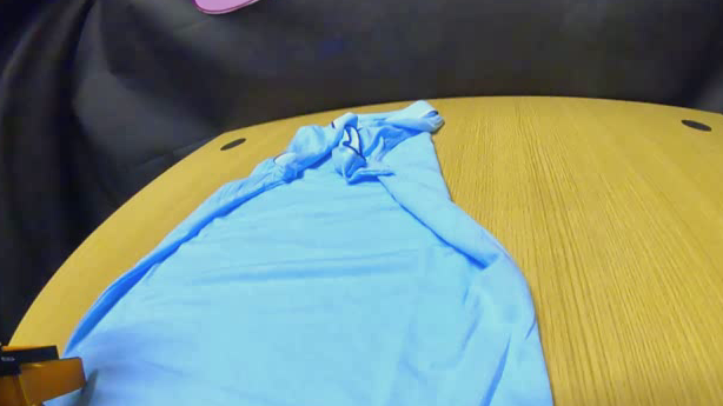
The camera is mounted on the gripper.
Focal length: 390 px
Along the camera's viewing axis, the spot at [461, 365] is 17.3 cm out.
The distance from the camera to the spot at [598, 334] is 16.1 cm.
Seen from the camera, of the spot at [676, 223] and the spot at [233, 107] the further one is the spot at [233, 107].
